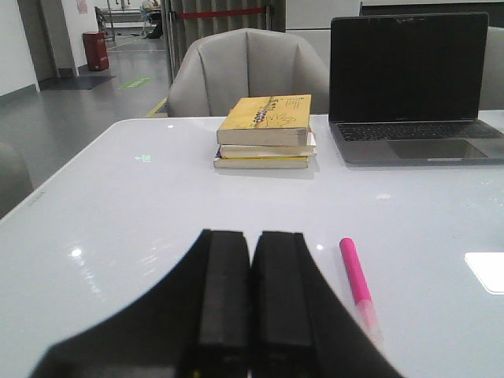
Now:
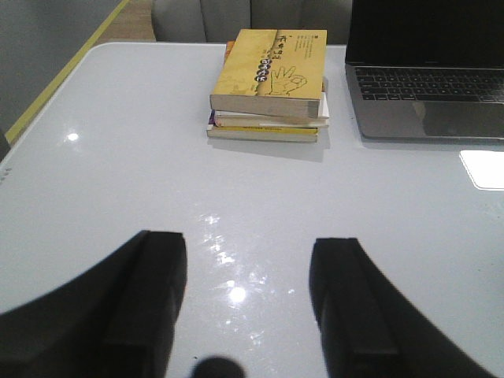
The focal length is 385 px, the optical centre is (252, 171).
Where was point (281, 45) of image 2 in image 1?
[274, 103]
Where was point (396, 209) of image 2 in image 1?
[379, 205]
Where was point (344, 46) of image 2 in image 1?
[327, 114]
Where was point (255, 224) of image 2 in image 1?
[256, 217]
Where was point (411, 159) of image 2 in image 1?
[389, 175]
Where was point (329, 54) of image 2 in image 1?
[315, 119]
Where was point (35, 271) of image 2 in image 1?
[63, 251]
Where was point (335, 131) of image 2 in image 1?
[322, 160]
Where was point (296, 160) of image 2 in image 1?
[291, 179]
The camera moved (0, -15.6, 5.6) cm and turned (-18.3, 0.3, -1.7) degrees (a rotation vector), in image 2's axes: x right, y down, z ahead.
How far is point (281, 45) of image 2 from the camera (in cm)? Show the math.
Same point in image 1: (274, 103)
Lens distortion: small
Without the rotation = (274, 103) rotated by (18.3, -0.3, 1.7) degrees = (279, -36)
Shift in y = -36 − 45 = -81 px
Pixels from centre = -36 − 171 = -207 px
Depth = (focal length × move down − pixels from centre × move ahead) / shift = (385 × (-15.6) − (-207) × 5.6) / (-81) = (-6006 − (-1159.2)) / (-81) = -4846.8 / (-81) = 59.8 cm
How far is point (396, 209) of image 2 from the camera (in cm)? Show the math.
Same point in image 1: (379, 205)
Lens distortion: small
Without the rotation = (379, 205) rotated by (18.3, -0.3, 1.7) degrees = (380, 84)
Shift in y = 84 − 209 = -125 px
Pixels from centre = 84 − 171 = -87 px
Depth = (focal length × move down − pixels from centre × move ahead) / shift = (385 × (-15.6) − (-87) × 5.6) / (-125) = (-6006 − (-487.2)) / (-125) = -5518.8 / (-125) = 44.2 cm
